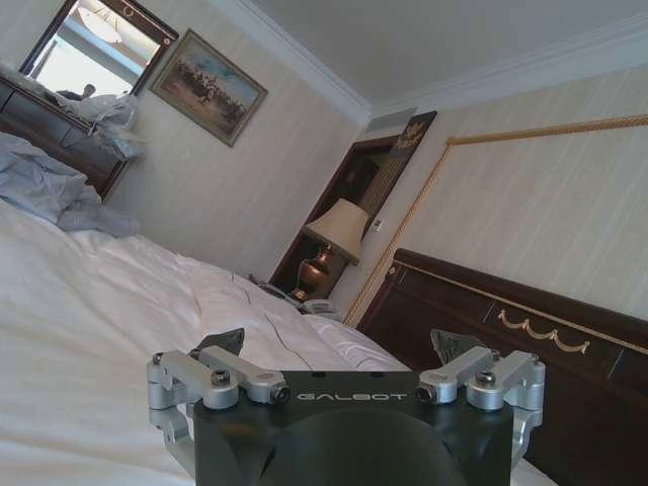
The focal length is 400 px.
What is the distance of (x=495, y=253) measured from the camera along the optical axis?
1719 mm

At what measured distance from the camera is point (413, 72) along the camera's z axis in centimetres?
295.0

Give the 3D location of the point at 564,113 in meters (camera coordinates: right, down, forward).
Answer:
(1.132, -0.606, 1.820)

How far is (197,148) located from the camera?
329.2 cm

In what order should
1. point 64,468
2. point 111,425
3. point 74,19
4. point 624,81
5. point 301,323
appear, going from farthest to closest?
1. point 74,19
2. point 624,81
3. point 301,323
4. point 111,425
5. point 64,468

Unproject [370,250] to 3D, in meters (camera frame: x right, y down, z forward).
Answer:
(0.327, 0.036, 2.563)

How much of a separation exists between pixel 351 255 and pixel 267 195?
1.416 metres

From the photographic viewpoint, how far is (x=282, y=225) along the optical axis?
144.01 inches

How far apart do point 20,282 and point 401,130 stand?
2.913 metres

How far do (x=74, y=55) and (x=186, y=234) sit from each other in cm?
152.6

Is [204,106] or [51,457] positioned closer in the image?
[51,457]

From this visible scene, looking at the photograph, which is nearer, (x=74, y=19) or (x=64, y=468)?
(x=64, y=468)

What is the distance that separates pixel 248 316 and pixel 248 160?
2.738 meters

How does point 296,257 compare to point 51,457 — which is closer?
point 51,457

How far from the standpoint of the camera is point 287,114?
3519 millimetres

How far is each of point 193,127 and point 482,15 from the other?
223.3 centimetres

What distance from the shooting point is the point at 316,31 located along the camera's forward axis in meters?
3.117

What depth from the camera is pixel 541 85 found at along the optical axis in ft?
6.754

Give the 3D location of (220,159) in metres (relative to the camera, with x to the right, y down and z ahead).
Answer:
(-0.839, -0.726, 3.371)

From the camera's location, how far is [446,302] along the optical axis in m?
1.738

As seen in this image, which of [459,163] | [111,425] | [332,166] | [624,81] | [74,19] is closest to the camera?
[111,425]

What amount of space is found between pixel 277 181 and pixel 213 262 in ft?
3.017

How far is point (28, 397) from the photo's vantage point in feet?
1.154
